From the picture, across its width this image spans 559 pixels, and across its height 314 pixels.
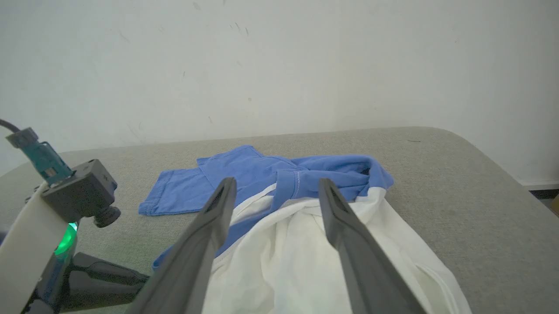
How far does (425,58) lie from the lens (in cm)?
47.2

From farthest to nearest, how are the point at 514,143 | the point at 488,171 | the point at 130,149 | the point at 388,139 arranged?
the point at 514,143, the point at 130,149, the point at 388,139, the point at 488,171

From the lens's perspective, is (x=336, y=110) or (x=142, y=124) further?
(x=142, y=124)

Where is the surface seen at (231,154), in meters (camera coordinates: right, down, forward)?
(-0.086, -0.004, 0.395)

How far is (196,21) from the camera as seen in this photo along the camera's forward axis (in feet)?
1.54

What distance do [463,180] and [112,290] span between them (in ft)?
1.38

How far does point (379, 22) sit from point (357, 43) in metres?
0.06

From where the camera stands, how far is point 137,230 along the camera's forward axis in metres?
0.27

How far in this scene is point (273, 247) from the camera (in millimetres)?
203

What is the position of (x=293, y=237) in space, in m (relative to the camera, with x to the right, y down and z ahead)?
(0.015, 0.077, 0.203)

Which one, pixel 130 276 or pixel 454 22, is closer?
pixel 130 276

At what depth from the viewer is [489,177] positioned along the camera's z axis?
29.6 cm

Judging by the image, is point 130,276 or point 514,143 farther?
point 514,143

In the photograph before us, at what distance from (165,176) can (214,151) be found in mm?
103

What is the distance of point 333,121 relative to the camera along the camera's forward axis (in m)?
0.58

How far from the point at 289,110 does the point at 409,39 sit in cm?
31.0

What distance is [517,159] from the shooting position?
592 millimetres

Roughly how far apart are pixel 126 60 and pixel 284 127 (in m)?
0.44

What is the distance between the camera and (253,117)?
0.60 metres

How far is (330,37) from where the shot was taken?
0.47m

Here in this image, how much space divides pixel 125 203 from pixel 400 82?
1.987 ft

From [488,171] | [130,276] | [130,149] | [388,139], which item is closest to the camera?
[130,276]

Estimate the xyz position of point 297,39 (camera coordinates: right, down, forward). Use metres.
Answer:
(0.043, -0.260, 0.473)
